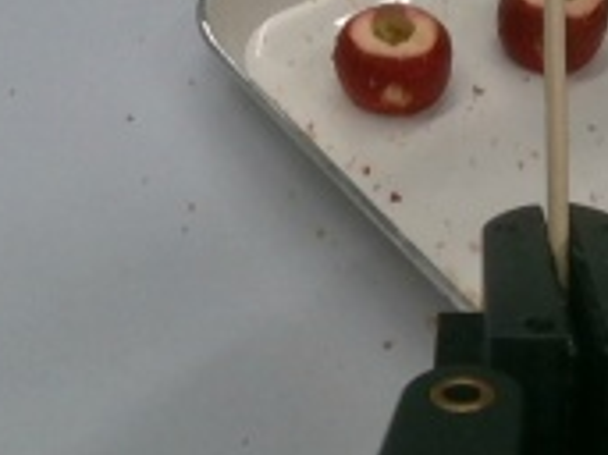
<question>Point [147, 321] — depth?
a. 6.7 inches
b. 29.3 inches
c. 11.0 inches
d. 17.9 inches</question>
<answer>a</answer>
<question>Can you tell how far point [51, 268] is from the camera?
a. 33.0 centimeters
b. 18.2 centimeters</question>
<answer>b</answer>
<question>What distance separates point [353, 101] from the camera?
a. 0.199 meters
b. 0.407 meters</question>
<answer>a</answer>
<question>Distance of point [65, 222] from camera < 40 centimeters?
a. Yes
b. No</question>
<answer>a</answer>
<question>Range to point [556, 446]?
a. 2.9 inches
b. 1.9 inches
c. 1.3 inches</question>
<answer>a</answer>
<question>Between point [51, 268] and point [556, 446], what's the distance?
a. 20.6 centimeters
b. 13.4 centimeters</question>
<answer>b</answer>
